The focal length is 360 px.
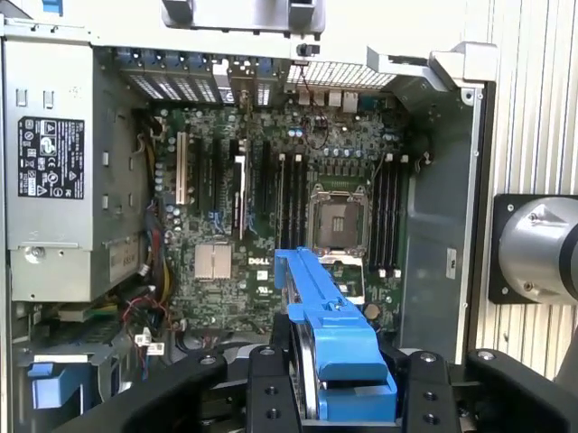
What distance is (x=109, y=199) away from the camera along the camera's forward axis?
33.0 centimetres

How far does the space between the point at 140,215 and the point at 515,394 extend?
40.3 centimetres

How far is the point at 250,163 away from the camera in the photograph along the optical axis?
0.440 m

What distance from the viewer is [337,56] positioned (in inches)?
11.80

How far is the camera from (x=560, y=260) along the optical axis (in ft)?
1.396

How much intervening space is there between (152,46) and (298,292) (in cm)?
24.1

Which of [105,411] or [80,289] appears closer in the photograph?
[105,411]

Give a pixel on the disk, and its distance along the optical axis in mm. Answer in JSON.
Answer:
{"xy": [336, 338], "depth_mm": 114}

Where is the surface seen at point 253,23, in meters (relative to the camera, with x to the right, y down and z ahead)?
(-0.045, -0.253, 0.454)

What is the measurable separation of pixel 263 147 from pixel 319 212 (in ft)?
0.356

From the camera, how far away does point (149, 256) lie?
17.74 inches

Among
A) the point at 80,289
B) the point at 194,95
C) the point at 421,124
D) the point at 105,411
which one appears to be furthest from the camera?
the point at 421,124

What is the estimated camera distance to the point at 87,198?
295mm

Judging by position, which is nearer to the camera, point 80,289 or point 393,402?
point 393,402

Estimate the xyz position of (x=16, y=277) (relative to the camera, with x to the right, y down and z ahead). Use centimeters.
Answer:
(-22.7, 4.7, 29.4)

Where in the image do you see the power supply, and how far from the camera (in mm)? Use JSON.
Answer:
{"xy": [50, 171], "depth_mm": 290}

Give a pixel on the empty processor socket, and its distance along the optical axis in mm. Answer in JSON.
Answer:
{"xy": [336, 219], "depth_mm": 465}

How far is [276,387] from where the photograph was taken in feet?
0.305

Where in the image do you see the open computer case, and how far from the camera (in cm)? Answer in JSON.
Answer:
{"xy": [442, 226], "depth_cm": 39.1}

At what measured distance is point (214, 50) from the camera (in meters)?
0.291

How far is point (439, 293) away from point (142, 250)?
0.348m
